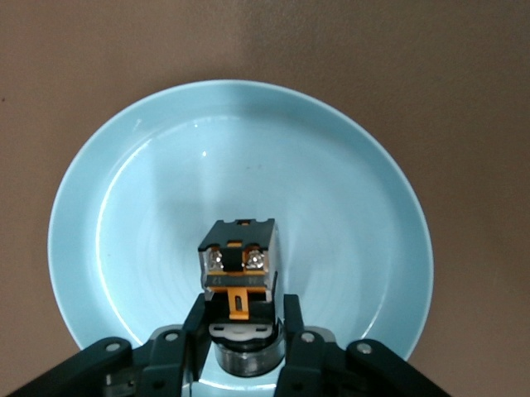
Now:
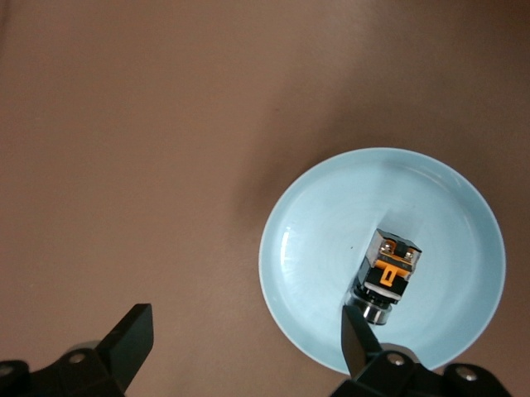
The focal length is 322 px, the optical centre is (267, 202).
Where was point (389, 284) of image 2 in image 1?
[245, 315]
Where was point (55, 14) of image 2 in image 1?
out of view
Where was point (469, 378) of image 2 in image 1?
on the gripper
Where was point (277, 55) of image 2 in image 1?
out of view
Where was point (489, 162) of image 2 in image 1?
[346, 46]
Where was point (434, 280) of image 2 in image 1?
[338, 264]
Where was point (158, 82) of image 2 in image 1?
out of view
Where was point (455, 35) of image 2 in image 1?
out of view
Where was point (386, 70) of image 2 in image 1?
out of view
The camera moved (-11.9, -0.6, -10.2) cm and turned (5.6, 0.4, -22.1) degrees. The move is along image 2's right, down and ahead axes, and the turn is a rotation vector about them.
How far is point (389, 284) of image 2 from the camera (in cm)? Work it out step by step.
Match in image 1: (245, 315)
Lens distortion: small
Without the rotation = (245, 315) rotated by (-5.6, -0.4, 22.1) degrees = (193, 333)
Parallax in x = 193 - 389 = -196 px
Pixels from centre = 193 - 267 = -74 px
Depth = (focal length · move right - pixels from centre · move ahead) / parallax = (322 · (-11.9) - (-74) · (-10.2)) / (-196) = (-3831.8 - 754.8) / (-196) = -4586.6 / (-196) = 23.4 cm
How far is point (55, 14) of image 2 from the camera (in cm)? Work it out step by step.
Match in image 1: out of view, so can't triangulate
Estimated depth ≈ 28.3 cm
